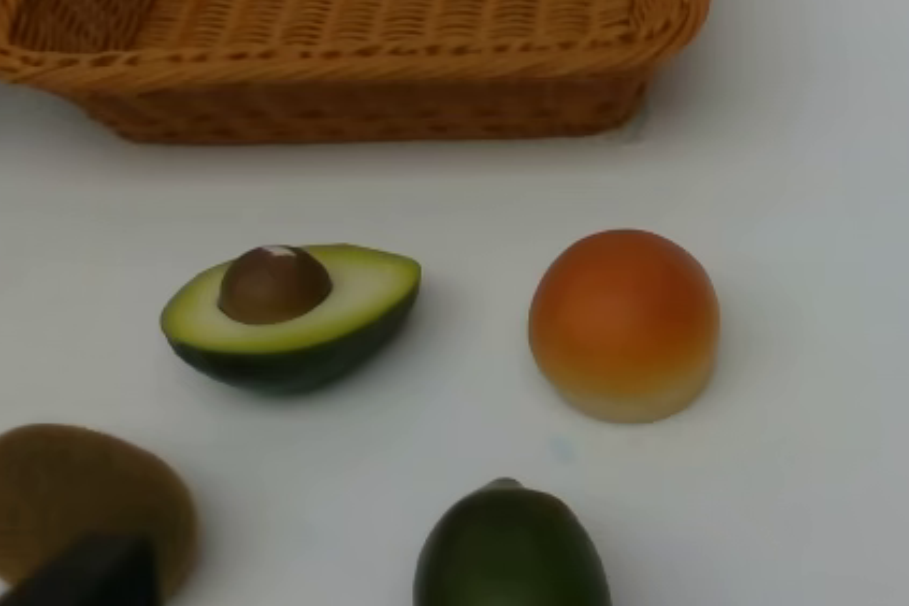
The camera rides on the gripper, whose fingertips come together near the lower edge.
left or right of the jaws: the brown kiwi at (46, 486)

Left

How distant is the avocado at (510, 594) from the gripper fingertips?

Approximately 24.1 centimetres

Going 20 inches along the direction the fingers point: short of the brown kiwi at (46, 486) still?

No

